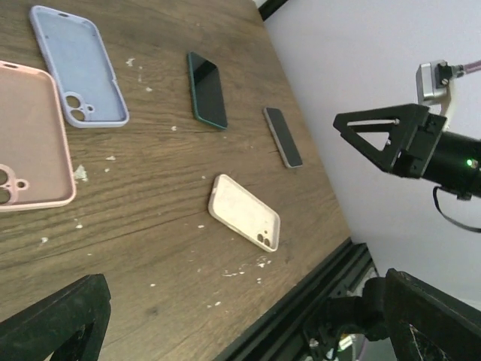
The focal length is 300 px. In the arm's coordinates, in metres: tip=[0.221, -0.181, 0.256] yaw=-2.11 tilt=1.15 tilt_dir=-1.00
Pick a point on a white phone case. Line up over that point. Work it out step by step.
White phone case: at (234, 207)
Spot straight below the gripper: (39, 329)
Gap right in the image ≈ 0.223 m
Gap up in the image ≈ 0.187 m
Image right, in the arm's axes = (cos(yaw), sin(yaw)) = (cos(-2.11), sin(-2.11)) = (-0.513, -0.858)
Image up, in the arm's axes = (-sin(yaw), cos(yaw)) = (0.858, -0.513)
Move = gap right × image right + gap up × image up = 0.223 × (-0.513, -0.858) + 0.187 × (0.858, -0.513) = (0.046, -0.287) m
New position = tip + move = (0.221, -0.181) + (0.046, -0.287) = (0.267, -0.468) m
Length of the move = √(0.046² + (-0.287)²) = 0.291 m
Lined up before moving (within 0.02 m)? 0.291 ≥ 0.02, so no
